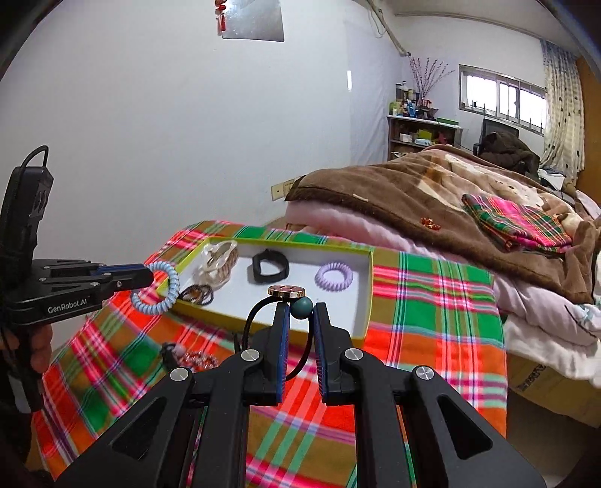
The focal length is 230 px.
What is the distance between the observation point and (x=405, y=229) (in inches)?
18.19

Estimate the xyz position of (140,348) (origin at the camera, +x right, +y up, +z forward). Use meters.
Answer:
(-0.210, -0.127, 0.235)

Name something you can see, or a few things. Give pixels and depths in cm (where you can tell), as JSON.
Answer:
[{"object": "rhinestone clip", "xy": [199, 361], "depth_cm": 22.3}, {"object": "black cord bracelet", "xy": [259, 319]}, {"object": "teal bead", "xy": [301, 307], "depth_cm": 12.0}]

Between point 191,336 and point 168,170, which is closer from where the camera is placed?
point 191,336

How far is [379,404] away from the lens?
5.4 centimetres

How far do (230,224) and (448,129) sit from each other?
2247mm

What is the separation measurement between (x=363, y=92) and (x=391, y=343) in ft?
6.473

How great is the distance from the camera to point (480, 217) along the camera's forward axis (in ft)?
1.647

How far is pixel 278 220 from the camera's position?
1.432 meters

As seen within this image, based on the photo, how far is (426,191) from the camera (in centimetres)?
60.3

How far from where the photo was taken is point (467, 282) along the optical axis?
285 millimetres

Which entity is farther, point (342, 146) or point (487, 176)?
point (342, 146)

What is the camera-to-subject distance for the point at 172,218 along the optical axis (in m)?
0.940

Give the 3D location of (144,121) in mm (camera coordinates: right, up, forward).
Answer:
(-624, 531, 670)

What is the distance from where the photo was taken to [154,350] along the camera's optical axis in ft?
0.773

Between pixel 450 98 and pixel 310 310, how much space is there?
2732mm

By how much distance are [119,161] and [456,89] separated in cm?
283.5

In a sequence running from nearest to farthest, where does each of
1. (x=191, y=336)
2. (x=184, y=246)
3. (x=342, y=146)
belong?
(x=191, y=336)
(x=184, y=246)
(x=342, y=146)
